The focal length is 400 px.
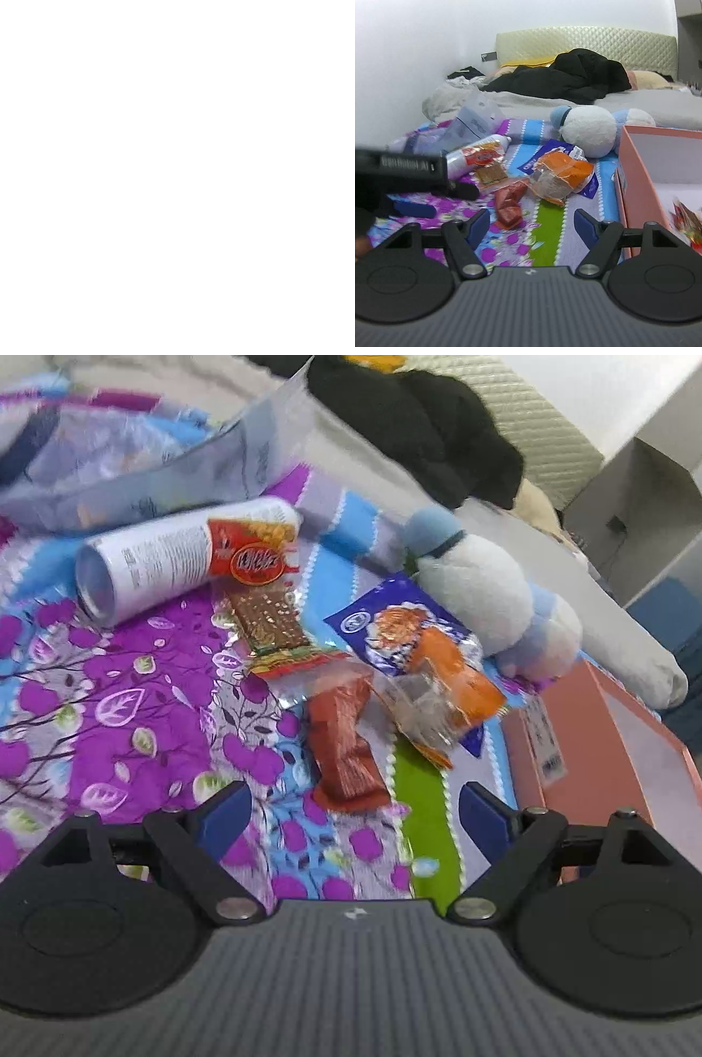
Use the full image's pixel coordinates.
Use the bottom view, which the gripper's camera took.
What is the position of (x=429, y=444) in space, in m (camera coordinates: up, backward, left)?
(0.453, -0.587, -0.136)

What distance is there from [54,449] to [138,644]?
18.6cm

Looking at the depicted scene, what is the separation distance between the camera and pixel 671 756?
0.46 m

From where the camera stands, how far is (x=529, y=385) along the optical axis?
123.2 cm

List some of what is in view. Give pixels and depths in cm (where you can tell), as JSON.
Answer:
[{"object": "clear plastic bag", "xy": [143, 464]}, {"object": "red packet", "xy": [345, 744], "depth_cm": 24.9}, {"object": "brown bar", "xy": [272, 620], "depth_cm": 30.0}, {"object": "orange packet", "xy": [445, 679], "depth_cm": 31.0}, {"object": "white tube", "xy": [180, 555], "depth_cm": 23.3}]

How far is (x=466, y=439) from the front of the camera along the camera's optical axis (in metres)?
0.67

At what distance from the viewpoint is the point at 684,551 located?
137.2 centimetres

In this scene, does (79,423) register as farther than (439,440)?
No

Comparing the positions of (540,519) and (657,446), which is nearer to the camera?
(540,519)

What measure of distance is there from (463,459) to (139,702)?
0.79m

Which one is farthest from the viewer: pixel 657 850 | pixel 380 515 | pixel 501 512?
pixel 501 512

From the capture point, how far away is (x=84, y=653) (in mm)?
198

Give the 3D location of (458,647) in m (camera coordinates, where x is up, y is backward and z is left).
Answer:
(0.051, -0.343, -0.094)

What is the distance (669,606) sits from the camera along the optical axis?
1453 mm

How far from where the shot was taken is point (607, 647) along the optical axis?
2.184 ft

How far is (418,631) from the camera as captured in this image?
0.35 metres

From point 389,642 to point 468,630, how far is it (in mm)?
79

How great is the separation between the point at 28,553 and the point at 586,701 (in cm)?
44.0
